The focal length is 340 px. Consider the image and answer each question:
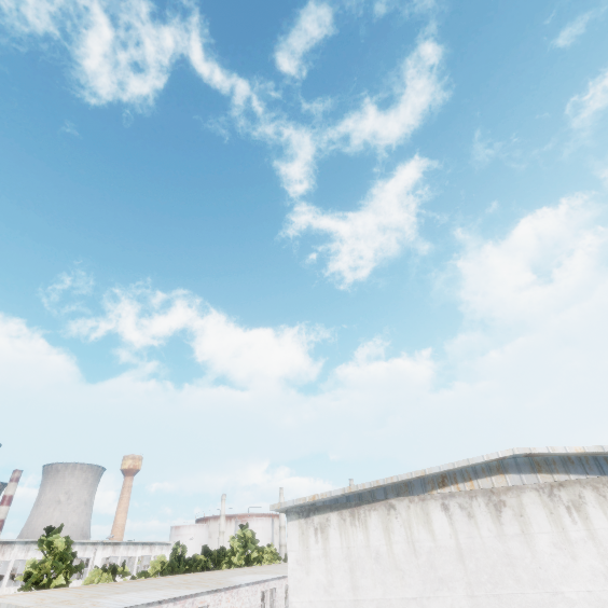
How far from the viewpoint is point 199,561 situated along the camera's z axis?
4879 cm

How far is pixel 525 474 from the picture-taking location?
11.3 meters

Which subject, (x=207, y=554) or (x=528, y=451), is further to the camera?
(x=207, y=554)

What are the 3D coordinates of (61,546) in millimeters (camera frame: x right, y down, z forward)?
(-21287, 21531, 29245)

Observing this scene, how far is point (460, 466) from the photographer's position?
1142 cm

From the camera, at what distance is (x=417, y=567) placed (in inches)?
422

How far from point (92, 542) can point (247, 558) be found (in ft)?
78.5

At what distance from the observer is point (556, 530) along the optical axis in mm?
10284

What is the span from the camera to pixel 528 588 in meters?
9.77

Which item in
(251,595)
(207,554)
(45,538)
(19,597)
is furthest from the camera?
(207,554)

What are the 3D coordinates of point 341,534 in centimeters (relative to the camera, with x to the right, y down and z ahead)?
(128, 813, 1182)

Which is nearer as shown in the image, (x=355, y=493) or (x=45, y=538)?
(x=355, y=493)

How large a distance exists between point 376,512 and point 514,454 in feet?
16.3

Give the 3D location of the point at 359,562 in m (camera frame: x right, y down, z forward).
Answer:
(1.82, 8.66, 11.22)

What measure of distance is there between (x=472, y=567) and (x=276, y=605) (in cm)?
2880

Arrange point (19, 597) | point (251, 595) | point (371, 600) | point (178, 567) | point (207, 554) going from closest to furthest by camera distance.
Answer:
point (371, 600) → point (19, 597) → point (251, 595) → point (178, 567) → point (207, 554)

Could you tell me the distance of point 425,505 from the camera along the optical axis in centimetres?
1159

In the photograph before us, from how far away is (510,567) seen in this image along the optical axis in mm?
10123

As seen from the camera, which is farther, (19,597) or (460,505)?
(19,597)

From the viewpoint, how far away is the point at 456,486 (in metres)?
11.6

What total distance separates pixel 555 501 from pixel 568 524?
2.00ft

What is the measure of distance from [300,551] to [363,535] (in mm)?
2334

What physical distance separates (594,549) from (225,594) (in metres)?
23.7
